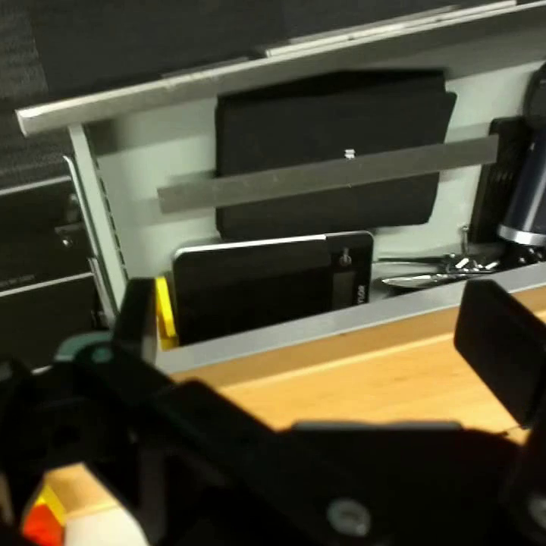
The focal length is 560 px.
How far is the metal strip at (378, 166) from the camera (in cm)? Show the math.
Physical span ≈ 31.5 cm
Endpoints: (159, 202), (496, 148)
Span in the image = √((496 − 159)² + (202 − 148)²) = 341 px
Depth = focal length × physical span ÷ span in the image = 560 × 31.5 ÷ 341 = 51.7 cm
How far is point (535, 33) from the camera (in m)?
0.498
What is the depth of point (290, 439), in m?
0.081
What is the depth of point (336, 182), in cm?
50.2
